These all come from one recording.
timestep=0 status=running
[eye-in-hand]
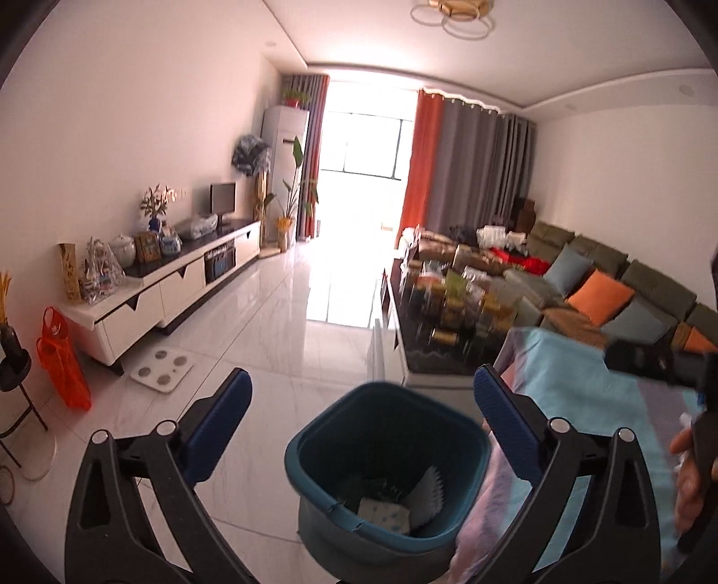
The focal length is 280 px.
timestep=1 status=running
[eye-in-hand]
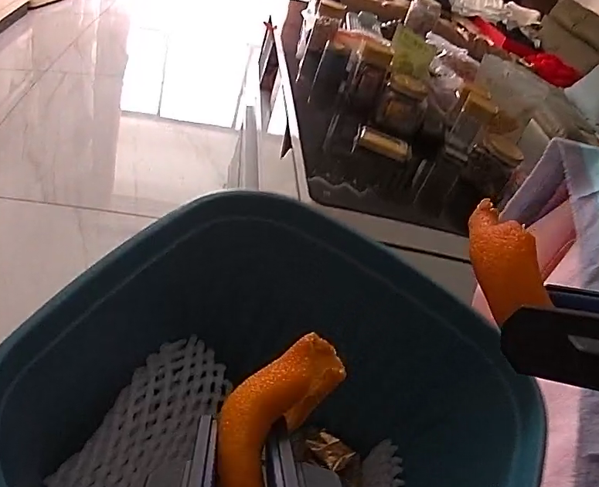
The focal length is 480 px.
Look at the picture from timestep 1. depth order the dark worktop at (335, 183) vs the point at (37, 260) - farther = the point at (37, 260)
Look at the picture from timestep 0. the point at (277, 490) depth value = 2.3 ft
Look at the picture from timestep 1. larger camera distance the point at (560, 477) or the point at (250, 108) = the point at (250, 108)
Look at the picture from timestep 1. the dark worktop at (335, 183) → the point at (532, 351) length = 2.2 ft
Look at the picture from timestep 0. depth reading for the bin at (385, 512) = 1.0 ft
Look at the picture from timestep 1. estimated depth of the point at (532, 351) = 0.5 ft
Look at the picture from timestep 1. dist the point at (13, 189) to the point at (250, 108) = 3.1 ft
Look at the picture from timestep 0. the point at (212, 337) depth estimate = 4.7 ft
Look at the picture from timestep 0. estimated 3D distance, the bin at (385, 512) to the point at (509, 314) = 3.2 ft
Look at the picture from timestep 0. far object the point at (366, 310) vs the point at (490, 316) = the point at (366, 310)
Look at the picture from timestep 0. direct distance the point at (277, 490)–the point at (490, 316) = 3.3 ft
